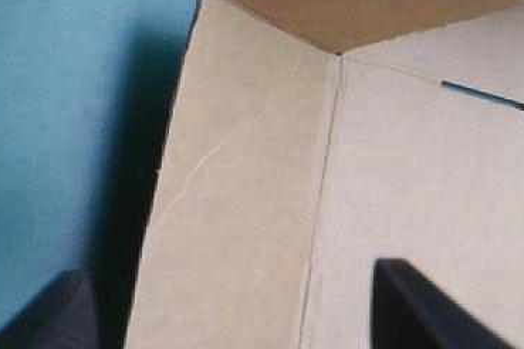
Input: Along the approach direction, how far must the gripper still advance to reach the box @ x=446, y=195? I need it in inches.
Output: approx. 8.9 inches
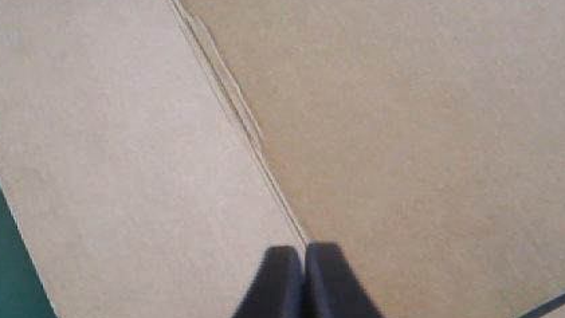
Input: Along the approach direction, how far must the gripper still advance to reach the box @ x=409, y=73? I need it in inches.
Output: approx. 8.7 inches
